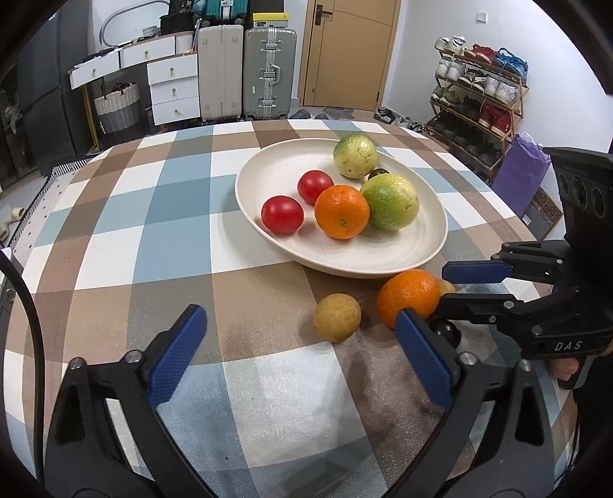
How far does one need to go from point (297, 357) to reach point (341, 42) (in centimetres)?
261.3

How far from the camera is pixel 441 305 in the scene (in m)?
0.148

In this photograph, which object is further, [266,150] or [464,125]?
[464,125]

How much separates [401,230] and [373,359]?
14.2 cm

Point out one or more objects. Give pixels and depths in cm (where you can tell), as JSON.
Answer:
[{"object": "dark plum", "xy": [447, 332]}, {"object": "cream plate", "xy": [429, 250], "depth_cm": 19.8}, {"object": "round table", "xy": [171, 213], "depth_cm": 22.8}]

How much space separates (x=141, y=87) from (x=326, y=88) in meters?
1.793

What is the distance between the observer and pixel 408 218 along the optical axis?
20.7cm

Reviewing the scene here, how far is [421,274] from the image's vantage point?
0.154 m

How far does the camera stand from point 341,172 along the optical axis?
0.948 feet

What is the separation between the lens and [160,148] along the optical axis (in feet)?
1.075

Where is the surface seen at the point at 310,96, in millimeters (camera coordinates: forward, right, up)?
(2127, 106, 1502)

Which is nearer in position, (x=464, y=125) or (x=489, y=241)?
(x=489, y=241)

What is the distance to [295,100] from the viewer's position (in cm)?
211.9

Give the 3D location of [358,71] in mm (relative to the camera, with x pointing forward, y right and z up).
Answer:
(1983, 620, 1813)

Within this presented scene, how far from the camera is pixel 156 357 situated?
6.6 centimetres

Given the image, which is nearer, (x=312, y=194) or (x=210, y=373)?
(x=210, y=373)

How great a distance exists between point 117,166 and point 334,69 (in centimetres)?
240.3

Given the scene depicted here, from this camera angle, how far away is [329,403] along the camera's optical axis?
0.414ft
